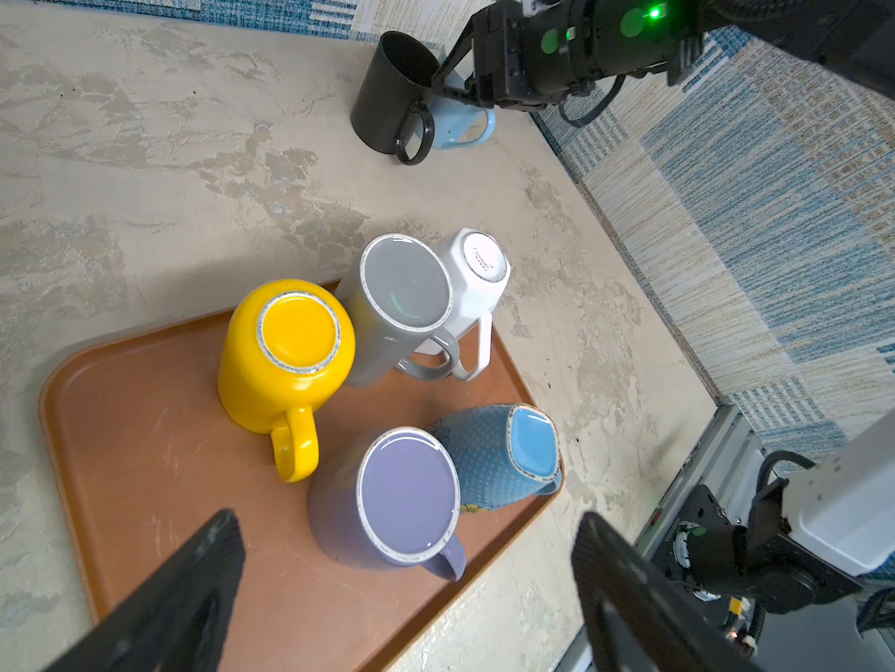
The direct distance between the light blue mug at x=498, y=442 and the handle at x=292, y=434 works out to 6 inches.
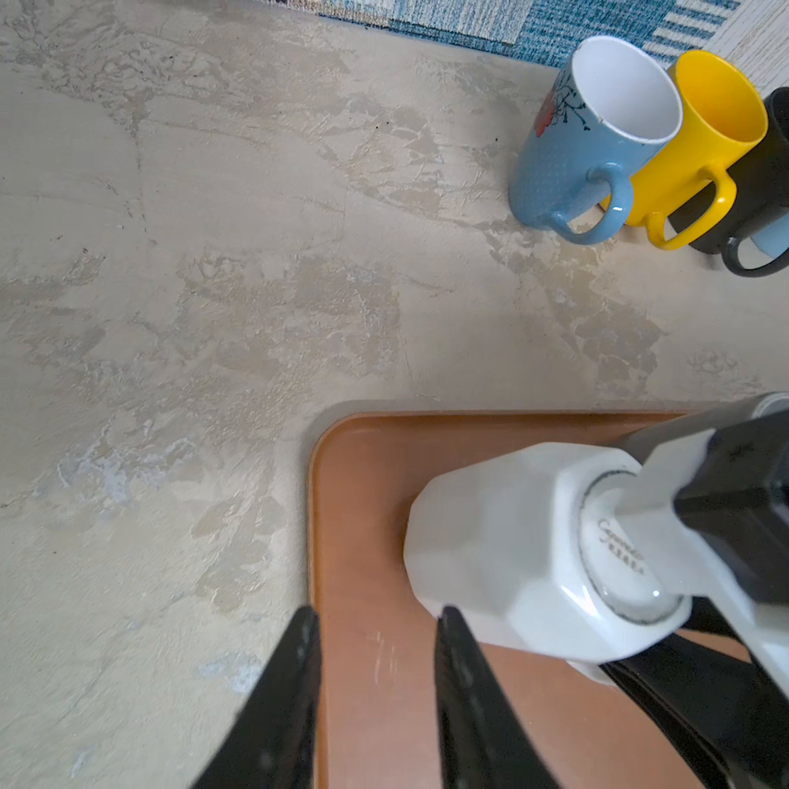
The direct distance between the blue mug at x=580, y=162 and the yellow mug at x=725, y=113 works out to 6 inches.
